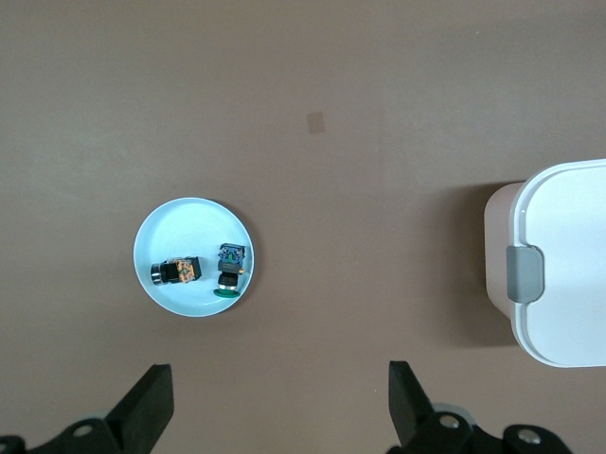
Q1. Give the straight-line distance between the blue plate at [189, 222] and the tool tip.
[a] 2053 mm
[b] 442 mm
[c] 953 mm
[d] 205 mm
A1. [b]

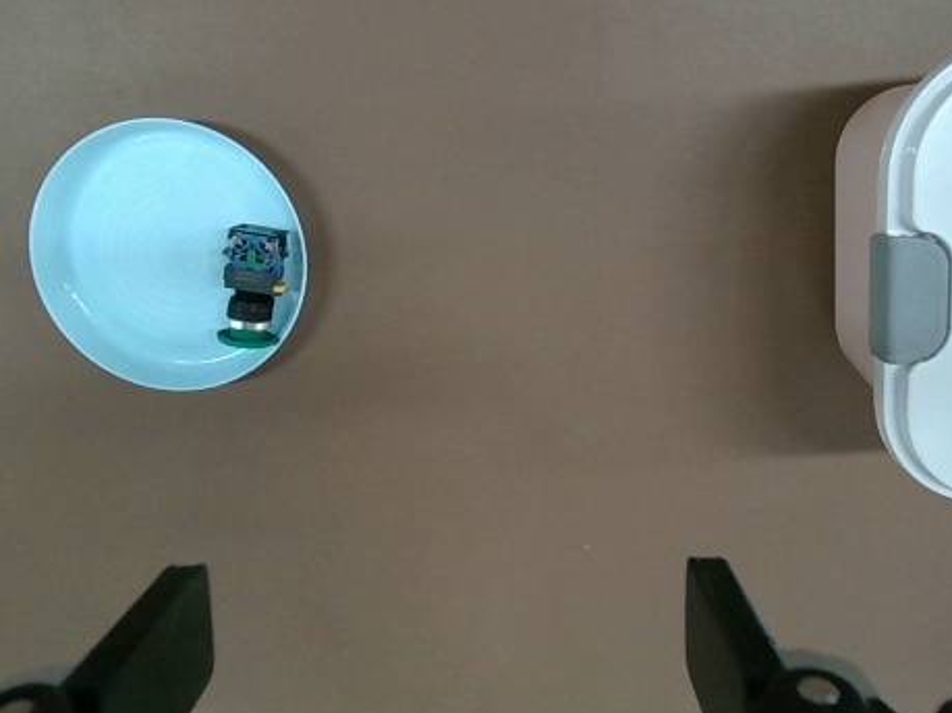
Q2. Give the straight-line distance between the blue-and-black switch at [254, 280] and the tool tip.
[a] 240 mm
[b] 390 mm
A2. [b]

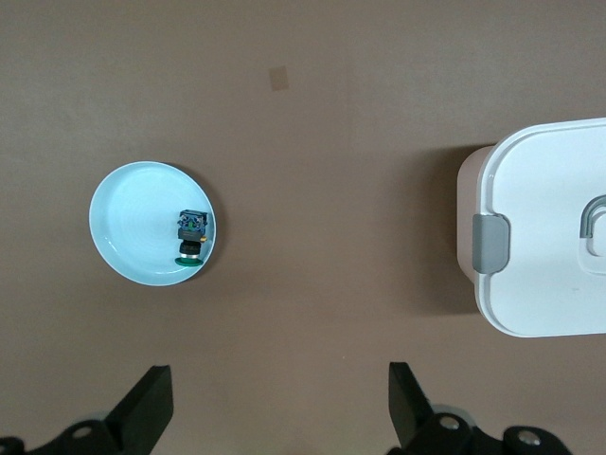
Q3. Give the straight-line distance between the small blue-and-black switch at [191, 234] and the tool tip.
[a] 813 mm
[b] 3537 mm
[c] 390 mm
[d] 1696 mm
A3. [c]

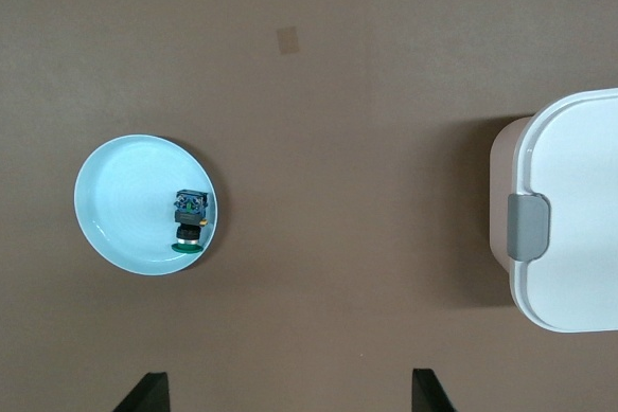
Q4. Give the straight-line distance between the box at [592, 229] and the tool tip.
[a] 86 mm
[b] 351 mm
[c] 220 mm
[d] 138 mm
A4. [b]

